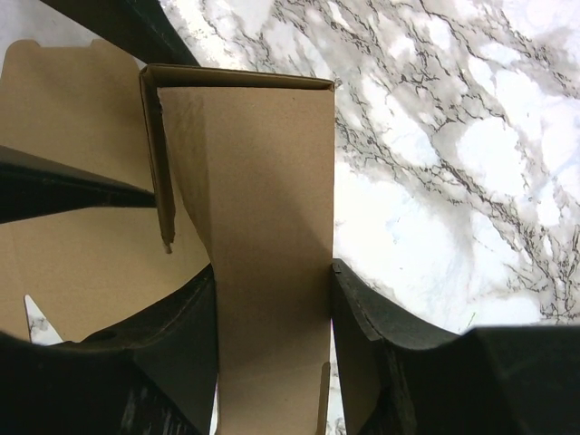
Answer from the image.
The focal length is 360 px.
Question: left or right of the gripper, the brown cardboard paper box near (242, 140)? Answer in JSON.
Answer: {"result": "left"}

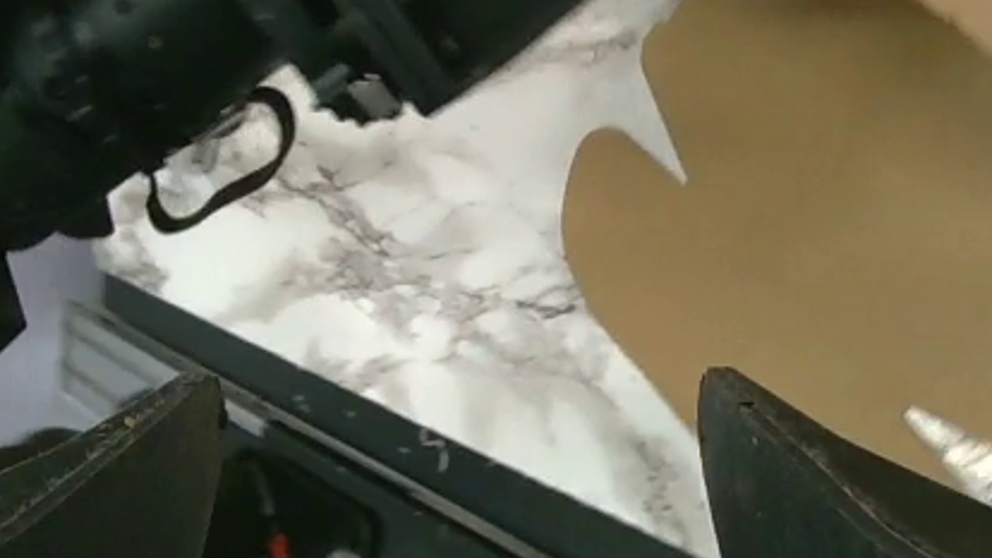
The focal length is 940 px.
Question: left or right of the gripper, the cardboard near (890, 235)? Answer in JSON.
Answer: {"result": "right"}

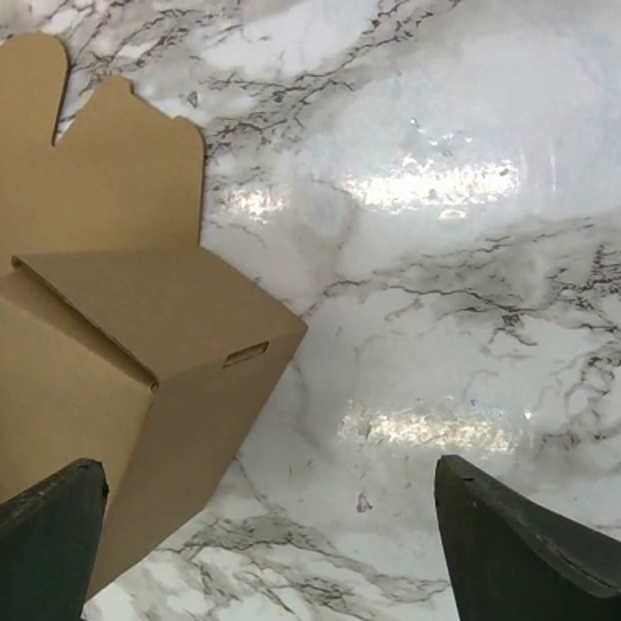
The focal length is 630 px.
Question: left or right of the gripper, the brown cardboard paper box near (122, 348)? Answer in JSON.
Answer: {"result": "left"}

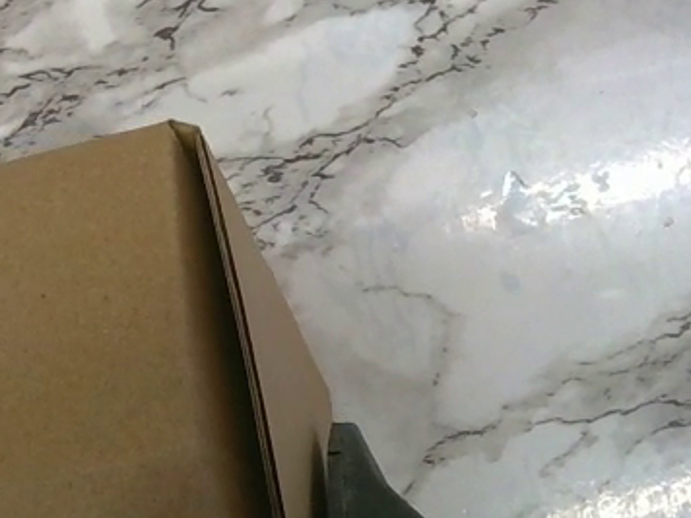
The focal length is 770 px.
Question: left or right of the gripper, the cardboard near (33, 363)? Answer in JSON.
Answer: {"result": "left"}

